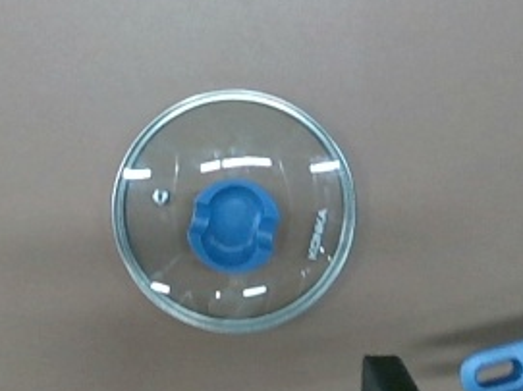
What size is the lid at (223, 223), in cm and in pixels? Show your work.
Real size ~ 17.1 cm
Edges: (149, 297), (320, 127)
Apparent size = sqrt((320 - 149)**2 + (297 - 127)**2) = 241 px
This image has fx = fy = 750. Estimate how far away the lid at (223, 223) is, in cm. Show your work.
Depth = focal length * real size / apparent size = 750 * 17.1 / 241 = 53.2 cm
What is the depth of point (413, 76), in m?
0.525
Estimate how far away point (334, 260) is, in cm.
52.8
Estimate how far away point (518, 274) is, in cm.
52.5
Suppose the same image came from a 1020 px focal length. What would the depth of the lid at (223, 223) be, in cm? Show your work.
Depth = focal length * real size / apparent size = 1020 * 17.1 / 241 = 72.4 cm
